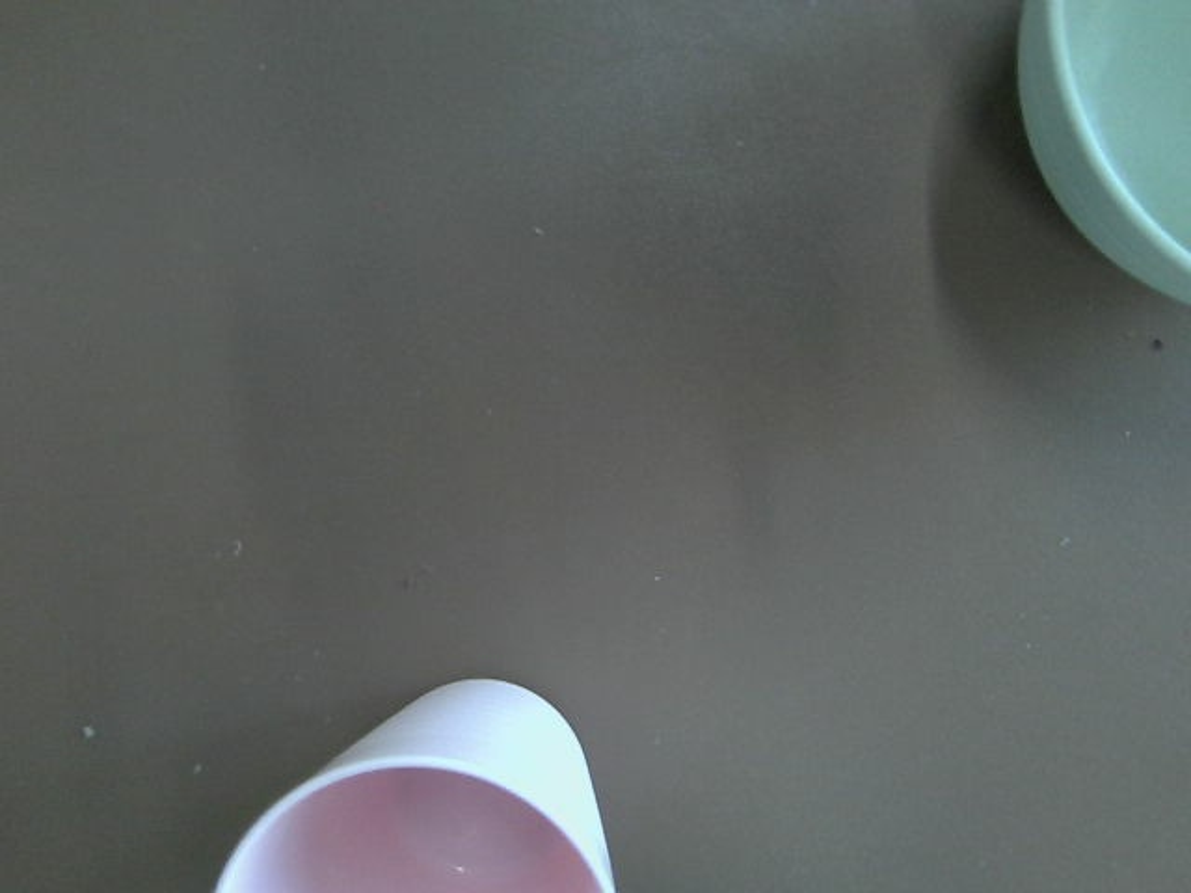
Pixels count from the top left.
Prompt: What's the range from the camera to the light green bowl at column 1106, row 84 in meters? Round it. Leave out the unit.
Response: 0.22

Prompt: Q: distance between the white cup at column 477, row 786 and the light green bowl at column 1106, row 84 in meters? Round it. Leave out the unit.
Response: 0.25

